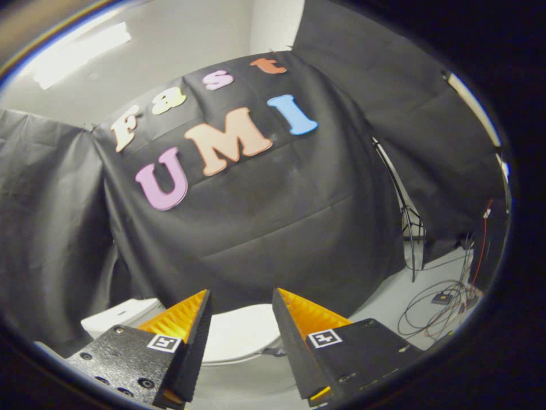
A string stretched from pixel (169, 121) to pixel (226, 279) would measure 1025 millimetres.
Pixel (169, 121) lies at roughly 833 millimetres from the camera.
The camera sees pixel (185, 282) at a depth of 688 millimetres.
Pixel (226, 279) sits 698 millimetres from the camera.
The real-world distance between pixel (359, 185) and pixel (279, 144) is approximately 419 millimetres.
